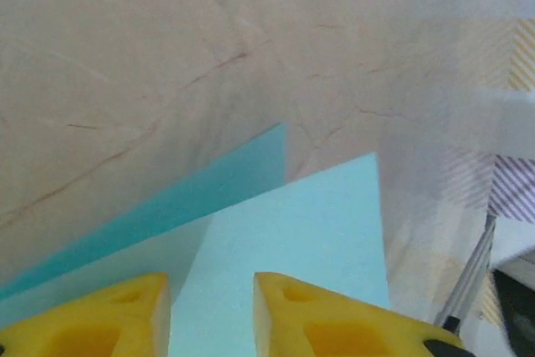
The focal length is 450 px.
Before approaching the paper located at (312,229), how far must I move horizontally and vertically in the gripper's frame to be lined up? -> right 3.4 centimeters; down 2.1 centimeters
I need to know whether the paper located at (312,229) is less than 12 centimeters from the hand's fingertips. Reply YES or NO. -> YES
